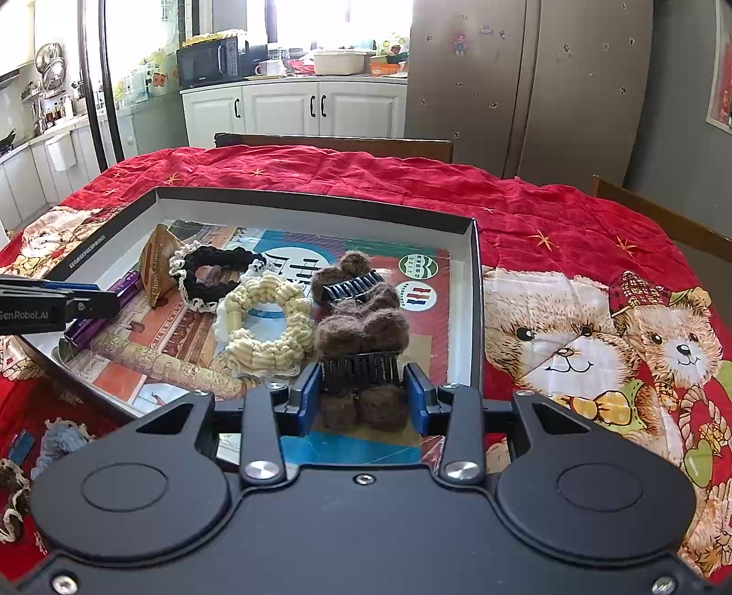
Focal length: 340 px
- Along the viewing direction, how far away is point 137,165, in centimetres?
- 47.8 cm
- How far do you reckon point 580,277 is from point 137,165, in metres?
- 0.663 m
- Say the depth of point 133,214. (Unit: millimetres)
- 278 mm
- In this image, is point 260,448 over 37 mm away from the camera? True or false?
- True
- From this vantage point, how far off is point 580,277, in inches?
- 9.9 in
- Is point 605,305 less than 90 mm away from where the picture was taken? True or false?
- False
